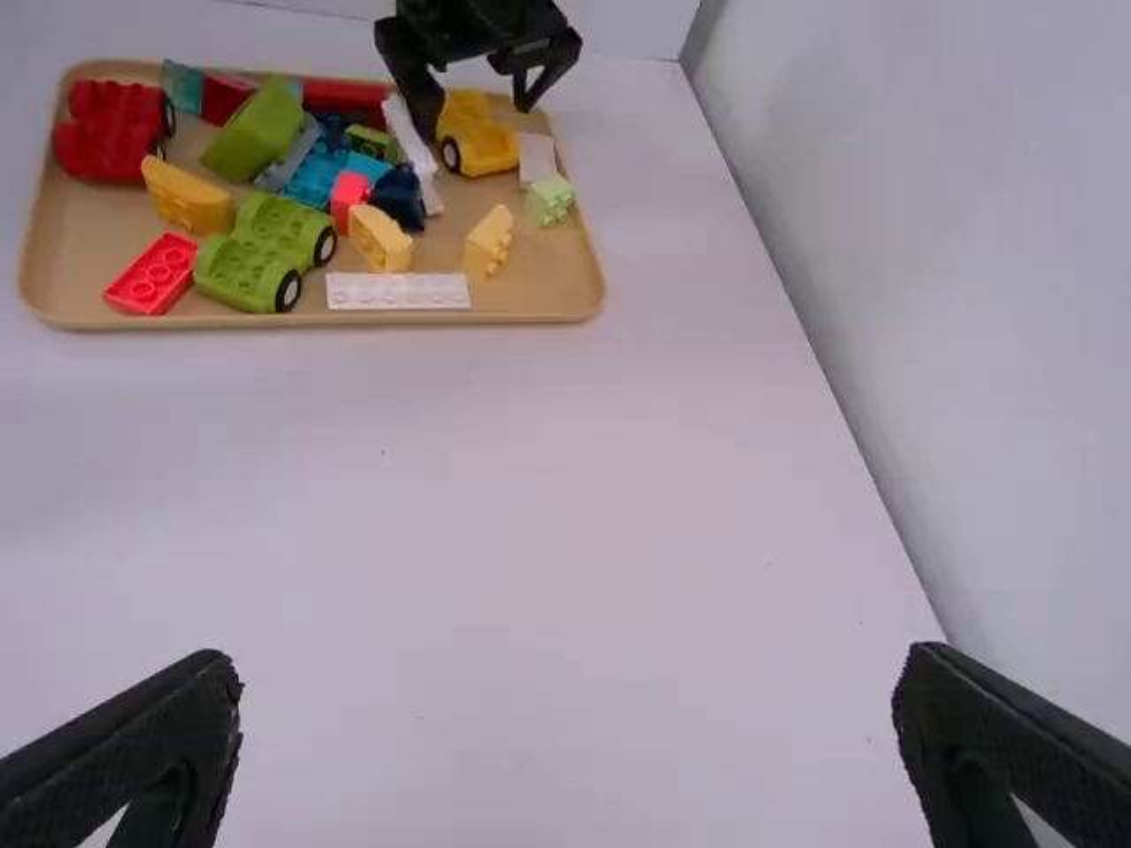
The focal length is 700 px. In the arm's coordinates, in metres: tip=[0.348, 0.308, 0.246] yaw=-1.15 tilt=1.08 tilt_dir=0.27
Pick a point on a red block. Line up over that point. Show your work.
Red block: at (159, 274)
Spot straight below the gripper: (417, 845)
Error right in the image: about -0.197 m
Error up in the image: about 0.305 m
Image right, in the arm's axes = (cos(yaw), sin(yaw)) = (cos(-1.15), sin(-1.15)) = (0.408, -0.913)
Image up, in the arm's axes = (-sin(yaw), cos(yaw)) = (0.913, 0.408)
Move = error right * image right + error up * image up = -0.197 * (0.408, -0.913) + 0.305 * (0.913, 0.408) = (0.198, 0.304) m
New position = tip + move = (0.348, 0.308) + (0.198, 0.304) = (0.546, 0.612) m
Distance to move = sqrt(0.198^2 + 0.304^2) = 0.363 m
Lined up to begin with (within 0.02 m)? 0.363 >= 0.02, so no
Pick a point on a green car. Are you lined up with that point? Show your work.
Green car: at (253, 265)
Spot straight below the gripper: (417, 845)
Error right in the image: about -0.142 m
Error up in the image: about 0.312 m
Image right, in the arm's axes = (cos(yaw), sin(yaw)) = (cos(-1.15), sin(-1.15)) = (0.408, -0.913)
Image up, in the arm's axes = (-sin(yaw), cos(yaw)) = (0.913, 0.408)
Move = error right * image right + error up * image up = -0.142 * (0.408, -0.913) + 0.312 * (0.913, 0.408) = (0.227, 0.257) m
New position = tip + move = (0.348, 0.308) + (0.227, 0.257) = (0.575, 0.565) m
Distance to move = sqrt(0.227^2 + 0.257^2) = 0.343 m
Lined up (within 0.02 m)? 0.343 >= 0.02, so no
